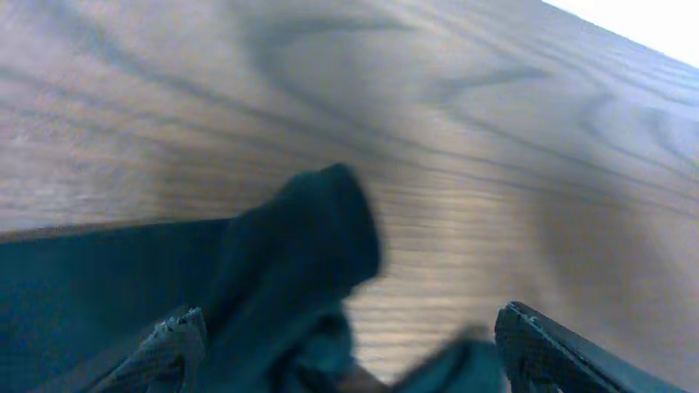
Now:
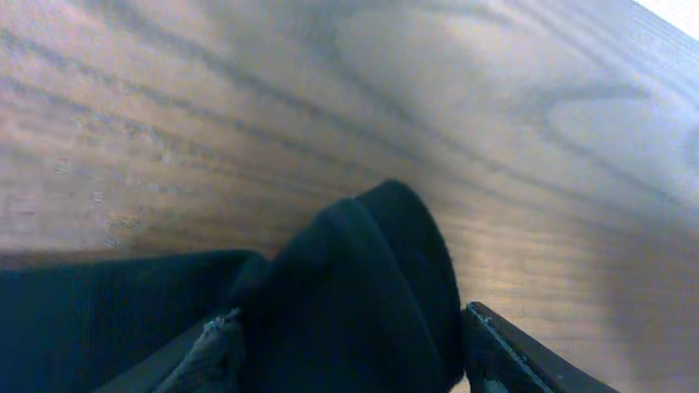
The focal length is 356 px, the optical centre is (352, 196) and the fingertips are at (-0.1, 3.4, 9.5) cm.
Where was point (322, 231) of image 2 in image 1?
[289, 197]
